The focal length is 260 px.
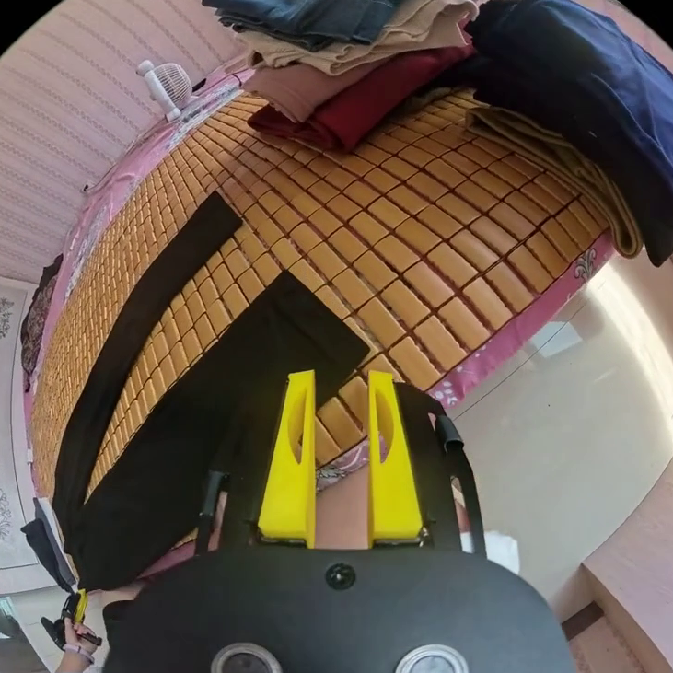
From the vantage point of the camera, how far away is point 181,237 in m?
0.338

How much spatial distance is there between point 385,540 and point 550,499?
798 millimetres

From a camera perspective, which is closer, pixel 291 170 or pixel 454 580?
pixel 454 580

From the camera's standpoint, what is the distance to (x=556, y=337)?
57.9 centimetres

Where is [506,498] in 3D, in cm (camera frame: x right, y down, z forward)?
(46.0, 41.8, 50.9)

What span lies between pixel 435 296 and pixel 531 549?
801mm

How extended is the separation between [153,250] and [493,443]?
87.2 centimetres

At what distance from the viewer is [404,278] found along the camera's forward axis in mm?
205

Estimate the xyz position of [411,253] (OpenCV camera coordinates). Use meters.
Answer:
(0.062, -0.070, 0.208)

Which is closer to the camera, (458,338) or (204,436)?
(458,338)

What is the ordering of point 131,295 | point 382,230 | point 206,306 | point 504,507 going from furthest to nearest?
1. point 504,507
2. point 131,295
3. point 206,306
4. point 382,230

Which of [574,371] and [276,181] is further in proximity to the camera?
[574,371]

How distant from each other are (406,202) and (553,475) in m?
0.759

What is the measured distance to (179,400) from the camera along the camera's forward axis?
25.0 centimetres

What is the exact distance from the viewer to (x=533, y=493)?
0.484 m

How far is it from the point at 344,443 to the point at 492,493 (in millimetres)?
625

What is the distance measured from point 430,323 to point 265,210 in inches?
9.05

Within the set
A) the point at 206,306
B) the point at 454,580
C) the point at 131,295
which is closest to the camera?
the point at 454,580

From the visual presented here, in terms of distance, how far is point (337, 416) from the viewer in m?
0.194

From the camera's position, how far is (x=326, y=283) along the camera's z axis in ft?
0.753

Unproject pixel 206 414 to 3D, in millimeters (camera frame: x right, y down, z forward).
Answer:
(-132, 75, 234)

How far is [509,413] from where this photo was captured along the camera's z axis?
1.890 feet

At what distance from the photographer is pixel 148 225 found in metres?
0.418
